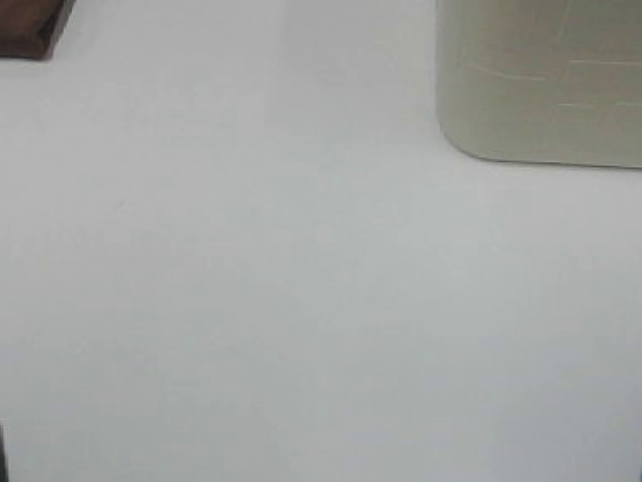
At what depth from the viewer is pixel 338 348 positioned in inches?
14.48

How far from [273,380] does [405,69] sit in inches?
7.96

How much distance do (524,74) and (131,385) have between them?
0.714ft

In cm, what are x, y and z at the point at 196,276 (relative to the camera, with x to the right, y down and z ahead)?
(-5.8, 1.7, 39.0)

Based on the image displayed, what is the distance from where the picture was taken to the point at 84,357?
36.6cm

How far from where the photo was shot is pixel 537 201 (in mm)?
415

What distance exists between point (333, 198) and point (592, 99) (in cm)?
12.9

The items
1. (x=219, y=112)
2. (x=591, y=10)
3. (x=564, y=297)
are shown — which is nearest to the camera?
(x=591, y=10)

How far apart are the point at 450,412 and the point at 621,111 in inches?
6.22

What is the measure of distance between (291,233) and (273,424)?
0.098m

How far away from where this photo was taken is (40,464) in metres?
0.338

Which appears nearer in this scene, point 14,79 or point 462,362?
point 462,362

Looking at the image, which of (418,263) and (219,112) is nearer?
(418,263)

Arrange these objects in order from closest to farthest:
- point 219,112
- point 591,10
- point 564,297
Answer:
point 591,10 → point 564,297 → point 219,112

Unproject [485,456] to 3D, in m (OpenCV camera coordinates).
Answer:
(0.067, 0.087, 0.340)

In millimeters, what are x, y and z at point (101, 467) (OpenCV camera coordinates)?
(-89, 91, 337)

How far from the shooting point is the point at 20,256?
396 mm

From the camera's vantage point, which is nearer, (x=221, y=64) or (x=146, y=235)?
(x=146, y=235)

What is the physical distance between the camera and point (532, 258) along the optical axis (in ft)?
1.297

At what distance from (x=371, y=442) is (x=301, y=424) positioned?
0.099ft

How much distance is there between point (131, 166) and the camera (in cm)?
42.8

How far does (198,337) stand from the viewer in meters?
0.371

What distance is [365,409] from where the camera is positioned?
351 millimetres
